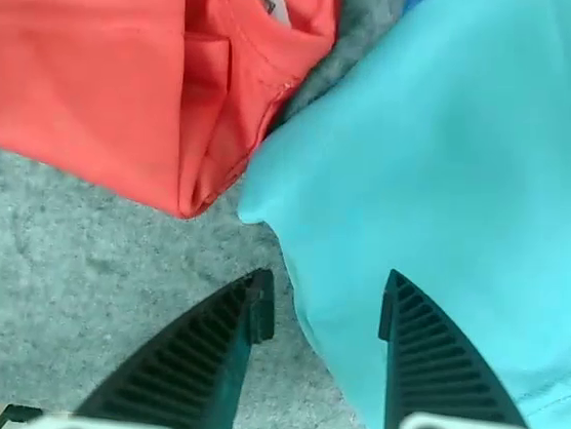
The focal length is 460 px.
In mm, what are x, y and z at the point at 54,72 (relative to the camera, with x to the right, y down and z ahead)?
(-75, -46, 153)

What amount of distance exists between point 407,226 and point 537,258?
49 mm

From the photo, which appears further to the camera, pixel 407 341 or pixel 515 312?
pixel 515 312

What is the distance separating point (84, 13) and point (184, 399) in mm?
127

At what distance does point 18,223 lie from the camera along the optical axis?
19.7 cm

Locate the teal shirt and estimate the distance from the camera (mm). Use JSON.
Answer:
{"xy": [482, 166], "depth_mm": 153}

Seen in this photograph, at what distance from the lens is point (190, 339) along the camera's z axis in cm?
10.0

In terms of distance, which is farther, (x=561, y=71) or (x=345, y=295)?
(x=345, y=295)

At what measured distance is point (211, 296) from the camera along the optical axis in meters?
0.115

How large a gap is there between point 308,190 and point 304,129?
1.9cm

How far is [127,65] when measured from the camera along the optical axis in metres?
0.151

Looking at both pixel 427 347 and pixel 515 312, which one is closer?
pixel 427 347

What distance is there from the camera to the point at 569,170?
0.152 m

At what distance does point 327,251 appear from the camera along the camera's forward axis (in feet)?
0.533

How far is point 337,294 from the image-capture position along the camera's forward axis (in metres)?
0.171

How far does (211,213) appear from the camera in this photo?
197mm

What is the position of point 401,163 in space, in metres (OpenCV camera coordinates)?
(0.038, -0.017, 0.151)

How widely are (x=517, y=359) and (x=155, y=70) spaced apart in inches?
6.52
